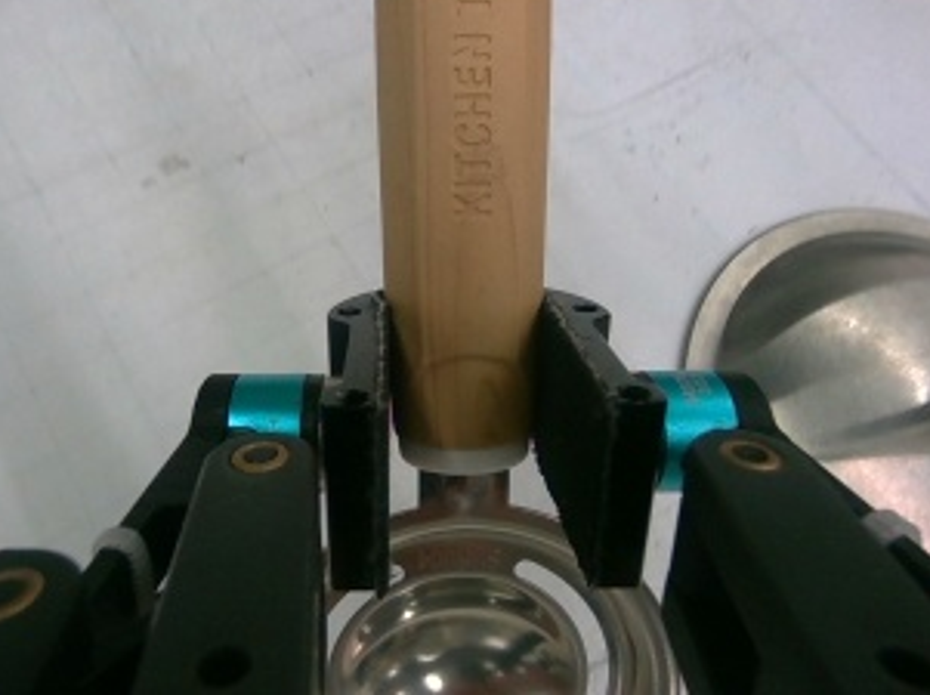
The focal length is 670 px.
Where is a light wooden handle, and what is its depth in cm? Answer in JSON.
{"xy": [461, 4], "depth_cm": 8.6}
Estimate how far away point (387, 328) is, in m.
0.098
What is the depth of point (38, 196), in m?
0.204
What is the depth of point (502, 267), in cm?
9.4
